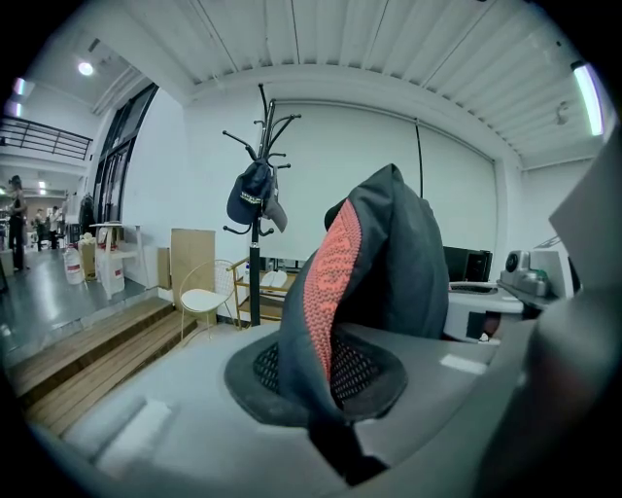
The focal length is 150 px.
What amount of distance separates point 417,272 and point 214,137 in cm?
197.4

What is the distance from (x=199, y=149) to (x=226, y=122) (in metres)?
0.421

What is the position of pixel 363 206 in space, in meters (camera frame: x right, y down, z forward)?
(0.035, -0.026, 0.091)

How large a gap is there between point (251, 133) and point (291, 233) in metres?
1.096

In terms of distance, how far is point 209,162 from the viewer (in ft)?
4.021

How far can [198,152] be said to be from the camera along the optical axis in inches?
47.66

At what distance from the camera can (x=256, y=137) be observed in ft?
3.857

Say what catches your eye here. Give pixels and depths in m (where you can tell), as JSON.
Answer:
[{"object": "garment", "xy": [373, 262]}, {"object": "coat rack", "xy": [255, 282], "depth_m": 0.668}]

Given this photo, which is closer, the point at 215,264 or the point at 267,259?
the point at 215,264

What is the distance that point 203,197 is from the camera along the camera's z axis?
1.260m

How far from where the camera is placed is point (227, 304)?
1.305 m

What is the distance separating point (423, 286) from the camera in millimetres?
100

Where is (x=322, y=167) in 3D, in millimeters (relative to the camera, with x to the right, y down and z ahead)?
(116, -806, 1388)

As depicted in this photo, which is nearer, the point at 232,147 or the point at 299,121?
the point at 232,147

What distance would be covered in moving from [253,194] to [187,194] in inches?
53.50

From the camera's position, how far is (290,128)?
4.438ft

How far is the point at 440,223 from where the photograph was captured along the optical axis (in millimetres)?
1412

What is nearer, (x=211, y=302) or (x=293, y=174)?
(x=211, y=302)
